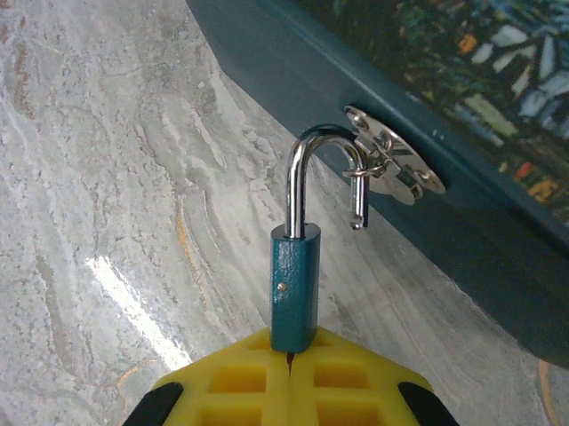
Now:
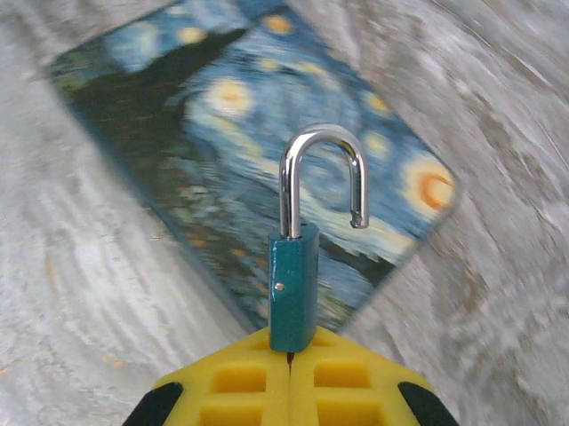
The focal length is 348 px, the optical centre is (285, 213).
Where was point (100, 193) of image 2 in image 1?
[243, 110]
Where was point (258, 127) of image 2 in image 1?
out of view
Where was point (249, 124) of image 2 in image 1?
out of view
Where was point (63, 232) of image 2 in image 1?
[195, 173]
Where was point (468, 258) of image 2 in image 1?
out of view
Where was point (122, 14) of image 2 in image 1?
out of view
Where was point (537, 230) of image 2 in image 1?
out of view
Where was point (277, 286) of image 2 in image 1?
moved
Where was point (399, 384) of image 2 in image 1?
on the gripper
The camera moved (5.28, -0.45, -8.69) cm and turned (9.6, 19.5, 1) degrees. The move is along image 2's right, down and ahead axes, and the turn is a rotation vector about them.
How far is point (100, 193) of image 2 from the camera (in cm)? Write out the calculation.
Match in image 1: (243, 110)
Lens distortion: small
Corrected for the turn = (243, 110) rotated by (-9.6, -19.5, -1) degrees = (115, 166)
Parallax in y = 166 - 193 = -27 px
Pixels from centre = 166 - 213 = -47 px
Depth = (focal length * move down - pixels from centre * move ahead) / parallax = (348 * (-0.45) - (-47) * (-8.69)) / (-27) = (-156.6 - 408.43) / (-27) = -565.03 / (-27) = 20.9 cm
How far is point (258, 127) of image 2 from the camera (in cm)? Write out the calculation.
Match in image 1: out of view, so can't triangulate
Estimated depth: about 16.5 cm
